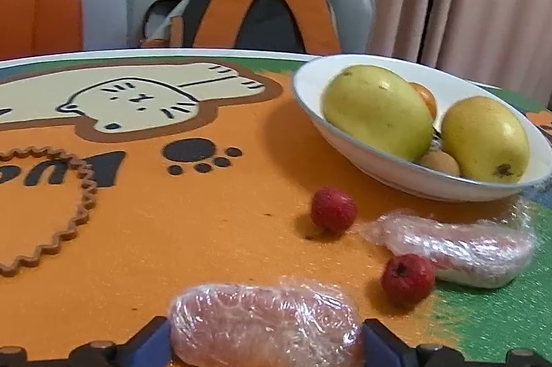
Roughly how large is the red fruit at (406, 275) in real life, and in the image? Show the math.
Actual size ≈ 2.4 cm
Opposite edges: (403, 255), (412, 306)
Size in the image = √((412 - 403)² + (306 - 255)²) = 52 px
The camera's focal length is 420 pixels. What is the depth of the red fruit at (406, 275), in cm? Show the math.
Depth = focal length · actual size / size in the image = 420 · 2.4 / 52 = 19.4 cm
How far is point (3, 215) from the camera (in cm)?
21.2
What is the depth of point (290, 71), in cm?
41.8
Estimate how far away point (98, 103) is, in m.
0.329
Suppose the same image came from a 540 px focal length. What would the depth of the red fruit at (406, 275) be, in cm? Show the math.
Depth = focal length · actual size / size in the image = 540 · 2.4 / 52 = 24.9 cm
